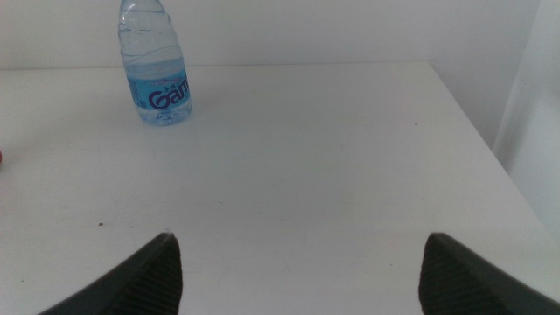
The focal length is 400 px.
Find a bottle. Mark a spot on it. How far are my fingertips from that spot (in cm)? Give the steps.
Where the fingertips would meet: pixel (301, 262), depth ≈ 11.9 cm
Bottle: pixel (150, 49), depth ≈ 42.6 cm
Forward = object depth − fingertip depth = 42.6 − 11.9 = 30.7 cm
Right of the fingertips ≈ -14.5 cm
Down from the fingertips ≈ -14.7 cm
Distance = √(forward² + right² + down²) = √(30.7² + (-14.5)² + (-14.7)²) = 37.0 cm
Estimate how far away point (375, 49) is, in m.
0.608
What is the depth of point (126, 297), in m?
0.083
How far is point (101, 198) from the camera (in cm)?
36.3
